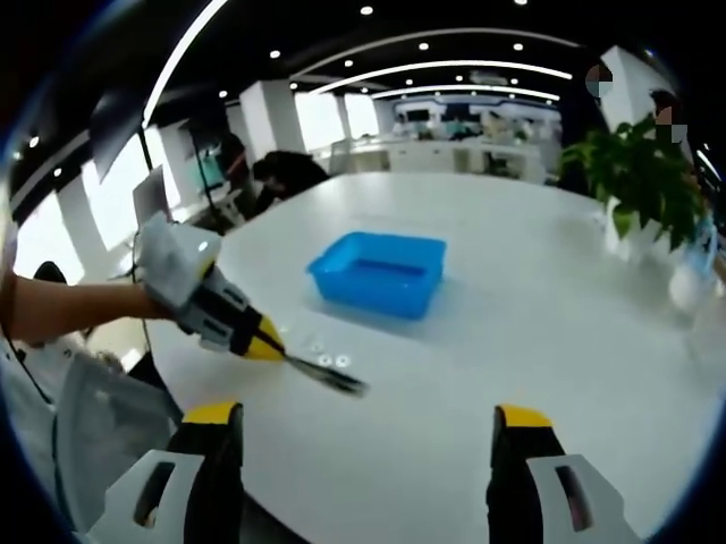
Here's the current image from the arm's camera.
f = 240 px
Question: For this image, determine the depth of the point at [342, 419]. Reply in plain English.
Answer: Close to 8.0 inches.

Question: How much farther into the scene does the point at [353, 110] lie than the point at [188, 407]? Reply in plain English.
Answer: Roughly 176.5 inches farther from the camera.

Question: Is the point at [372, 286] nearer the camera than the point at [244, 186], or is it the reverse? Reply in plain English.
Answer: The point at [372, 286].

Question: The point at [331, 94] is how far from the camera? Reply in plain English.
Answer: Estimated at 163.0 inches.

Question: Any idea how far the point at [331, 94] is from the point at [372, 286]? Reply in plain English.
Answer: My estimate is 234.7 inches.

